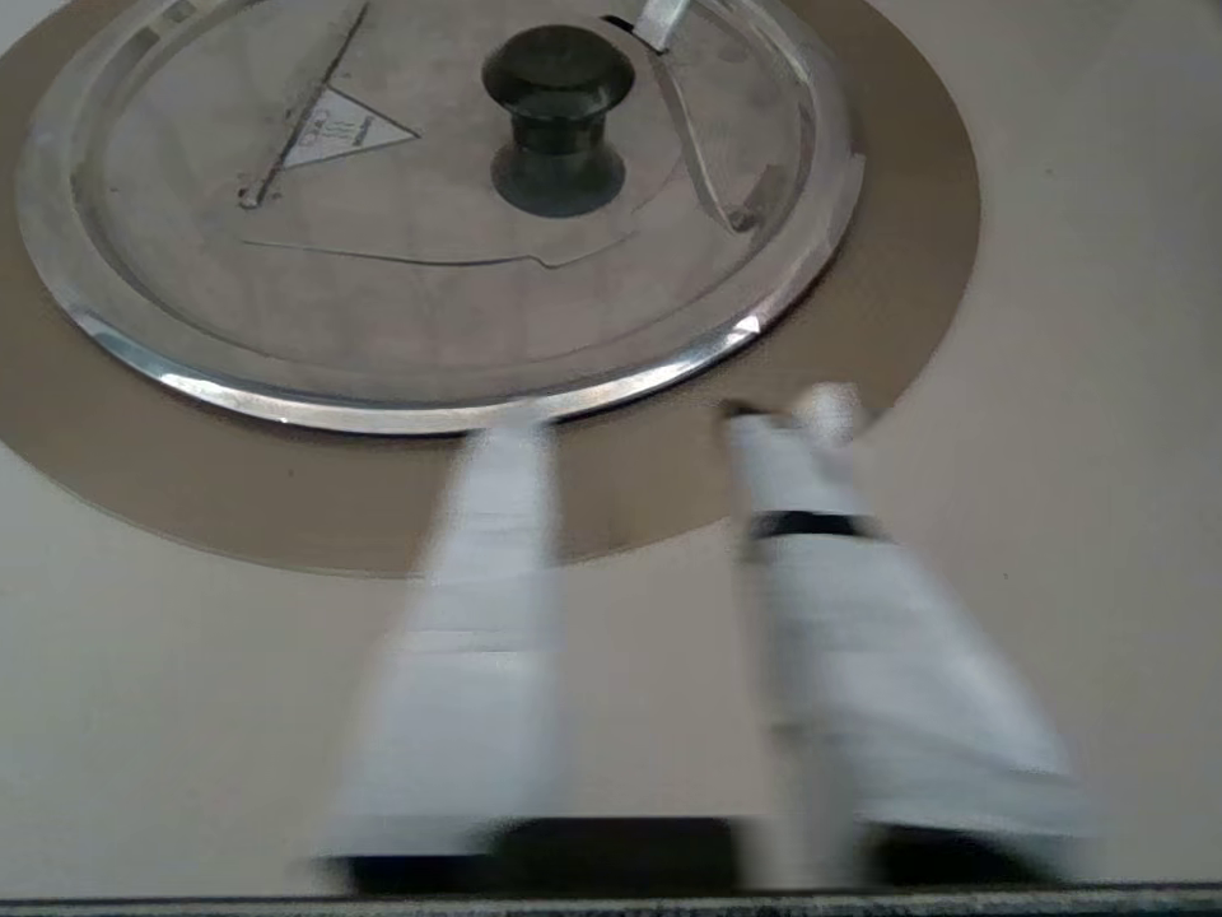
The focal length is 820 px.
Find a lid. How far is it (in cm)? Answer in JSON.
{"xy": [415, 282], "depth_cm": 21.6}
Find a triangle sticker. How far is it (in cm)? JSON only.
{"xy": [339, 127], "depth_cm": 25.1}
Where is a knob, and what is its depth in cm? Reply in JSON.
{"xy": [559, 116], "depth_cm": 22.6}
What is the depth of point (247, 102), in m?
0.258
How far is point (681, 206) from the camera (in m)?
0.231
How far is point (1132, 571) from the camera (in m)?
0.169
